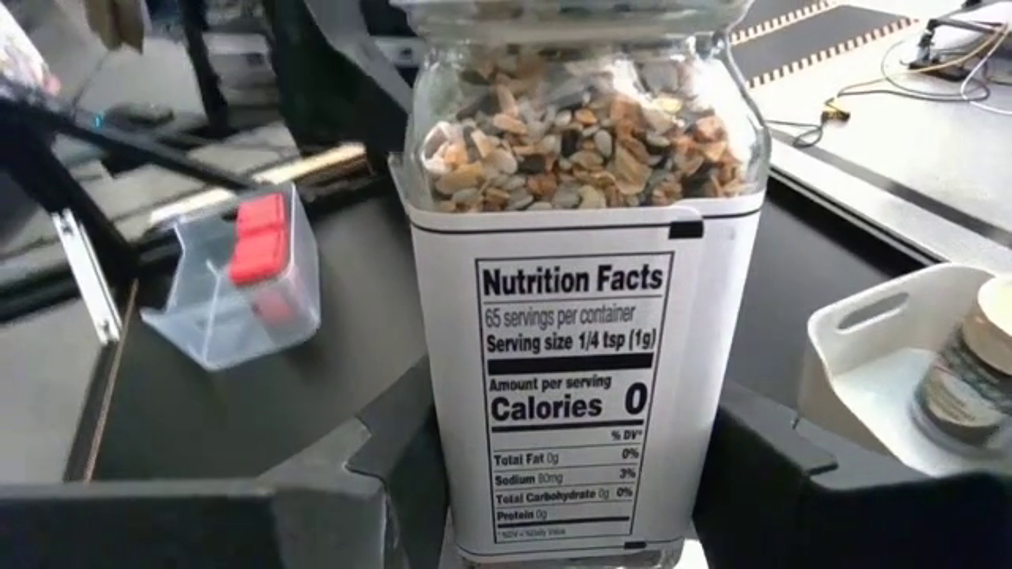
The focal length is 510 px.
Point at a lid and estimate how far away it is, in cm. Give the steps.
Position in the image: (989, 321)
Edge pixels: (987, 282), (987, 362)
Size in the image = 362 - 282 = 80 px
True size ≈ 4.5 cm
Distance from the camera = focal length · true size / size in the image = 510 · 4.5 / 80 = 28.7 cm
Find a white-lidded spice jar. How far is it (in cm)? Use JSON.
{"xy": [965, 389], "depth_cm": 29.7}
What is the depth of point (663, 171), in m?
0.060
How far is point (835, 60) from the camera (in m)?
2.672
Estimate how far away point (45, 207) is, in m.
0.565
